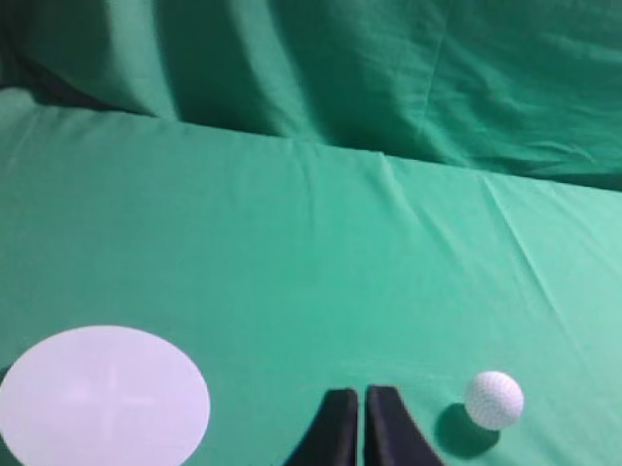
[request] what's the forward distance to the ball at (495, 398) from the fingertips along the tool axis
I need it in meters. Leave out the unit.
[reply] 0.256
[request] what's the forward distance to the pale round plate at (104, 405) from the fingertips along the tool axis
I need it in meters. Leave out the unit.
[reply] 0.212
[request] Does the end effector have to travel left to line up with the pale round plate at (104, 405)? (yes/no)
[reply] yes
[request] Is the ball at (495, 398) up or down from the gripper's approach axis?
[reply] down
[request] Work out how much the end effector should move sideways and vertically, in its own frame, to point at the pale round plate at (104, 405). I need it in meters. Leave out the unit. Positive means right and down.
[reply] [-0.155, 0.133]
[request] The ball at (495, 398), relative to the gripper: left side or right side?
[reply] right
